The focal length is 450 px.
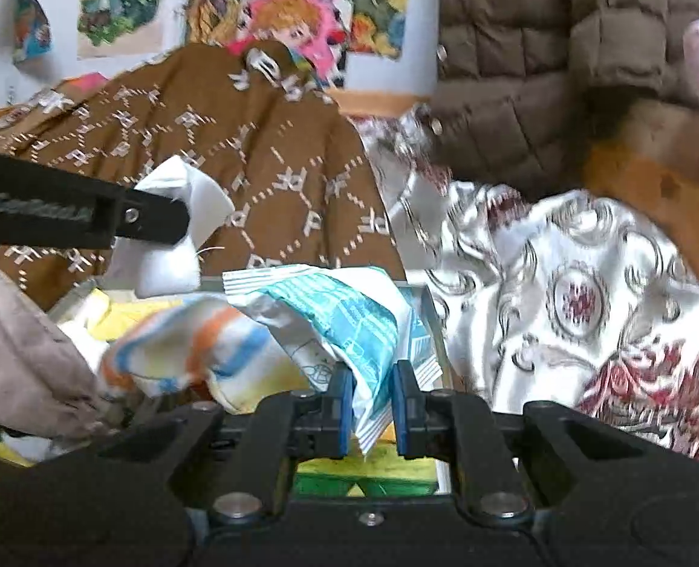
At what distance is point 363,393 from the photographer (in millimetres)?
125

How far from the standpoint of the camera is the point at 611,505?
5.0 centimetres

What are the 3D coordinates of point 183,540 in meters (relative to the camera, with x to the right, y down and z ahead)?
(-0.022, 0.032, 0.048)

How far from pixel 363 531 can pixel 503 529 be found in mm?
19

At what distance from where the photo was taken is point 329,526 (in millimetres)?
54

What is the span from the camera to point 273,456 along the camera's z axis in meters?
0.072

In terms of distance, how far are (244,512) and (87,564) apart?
24mm

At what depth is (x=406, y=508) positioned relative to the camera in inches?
2.34

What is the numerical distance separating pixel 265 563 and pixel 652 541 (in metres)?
0.050

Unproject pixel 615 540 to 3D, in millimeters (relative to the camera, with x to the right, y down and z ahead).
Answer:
(34, 33, 44)

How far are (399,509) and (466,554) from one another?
15mm

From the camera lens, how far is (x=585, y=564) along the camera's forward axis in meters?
0.041

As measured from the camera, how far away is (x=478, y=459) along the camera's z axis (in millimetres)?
69

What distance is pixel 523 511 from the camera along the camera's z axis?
0.176ft

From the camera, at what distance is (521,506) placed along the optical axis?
2.17 inches

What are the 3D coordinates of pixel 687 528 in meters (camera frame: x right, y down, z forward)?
(0.046, 0.034, 0.042)
